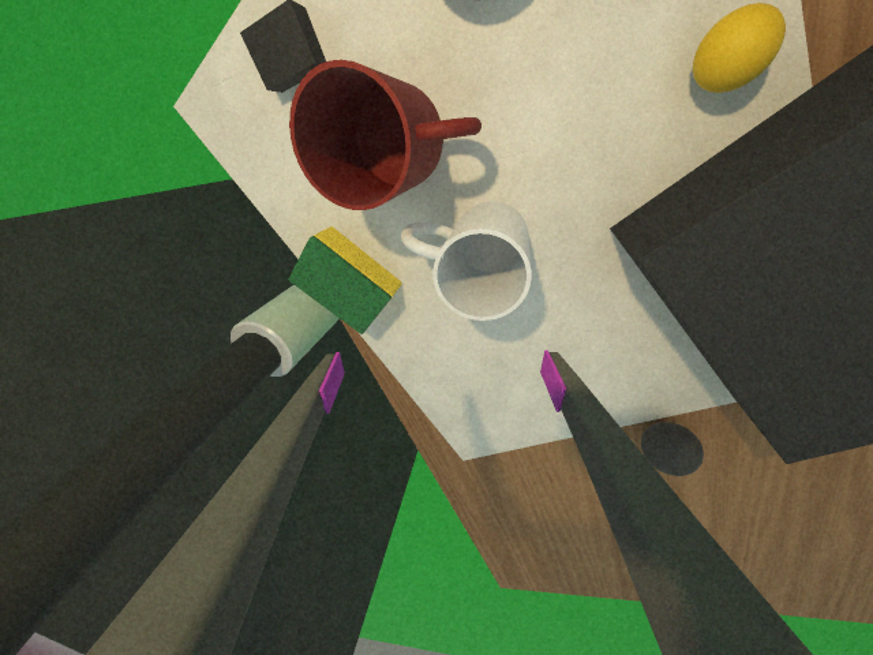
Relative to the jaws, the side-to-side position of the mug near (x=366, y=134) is 6.4 centimeters left.
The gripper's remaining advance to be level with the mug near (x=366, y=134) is 21.3 centimeters.
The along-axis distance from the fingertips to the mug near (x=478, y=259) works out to 19.1 centimeters.
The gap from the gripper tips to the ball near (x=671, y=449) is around 32.5 centimeters.
